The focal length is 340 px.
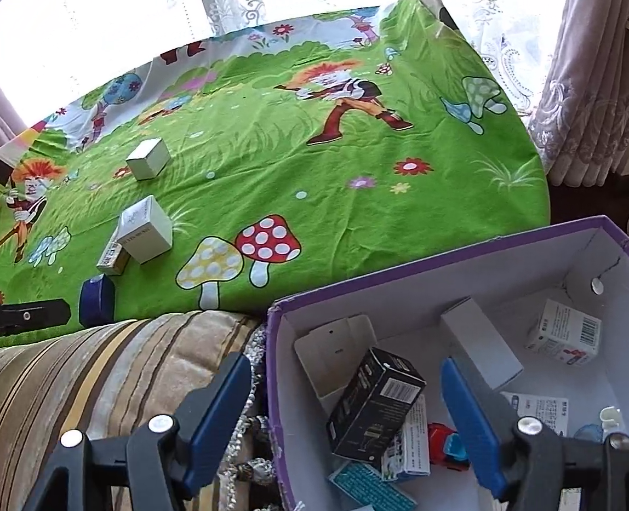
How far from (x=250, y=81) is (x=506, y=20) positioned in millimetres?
695

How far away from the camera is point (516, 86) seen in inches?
32.91

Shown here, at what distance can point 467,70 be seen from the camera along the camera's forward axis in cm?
31.5

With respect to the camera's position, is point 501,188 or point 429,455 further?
point 501,188

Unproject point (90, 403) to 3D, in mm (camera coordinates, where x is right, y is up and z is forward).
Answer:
(-130, -81, 147)

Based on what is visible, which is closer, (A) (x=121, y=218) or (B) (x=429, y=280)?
(B) (x=429, y=280)

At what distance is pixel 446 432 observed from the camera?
221 millimetres

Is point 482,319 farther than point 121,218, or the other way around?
point 121,218

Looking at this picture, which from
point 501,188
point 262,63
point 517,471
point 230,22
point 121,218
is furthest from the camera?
point 230,22

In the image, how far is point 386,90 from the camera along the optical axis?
414 millimetres

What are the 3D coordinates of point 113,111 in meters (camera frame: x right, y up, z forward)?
(-0.457, 0.322, 0.608)

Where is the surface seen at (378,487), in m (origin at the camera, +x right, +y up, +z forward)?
(0.045, -0.180, 0.213)

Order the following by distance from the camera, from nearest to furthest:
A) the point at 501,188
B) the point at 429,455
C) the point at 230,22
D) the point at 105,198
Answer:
1. the point at 429,455
2. the point at 501,188
3. the point at 105,198
4. the point at 230,22

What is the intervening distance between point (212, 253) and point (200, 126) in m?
0.26

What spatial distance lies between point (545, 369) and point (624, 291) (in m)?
0.11

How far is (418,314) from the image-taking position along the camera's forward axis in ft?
0.93

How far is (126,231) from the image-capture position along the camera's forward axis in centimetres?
27.6

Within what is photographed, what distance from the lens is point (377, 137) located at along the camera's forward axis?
0.34 metres

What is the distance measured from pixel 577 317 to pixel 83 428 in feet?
1.26

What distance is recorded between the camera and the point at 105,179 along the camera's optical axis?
0.44 m

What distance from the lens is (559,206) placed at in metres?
0.92

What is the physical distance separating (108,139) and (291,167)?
0.47 metres

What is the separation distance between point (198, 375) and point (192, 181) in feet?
0.81
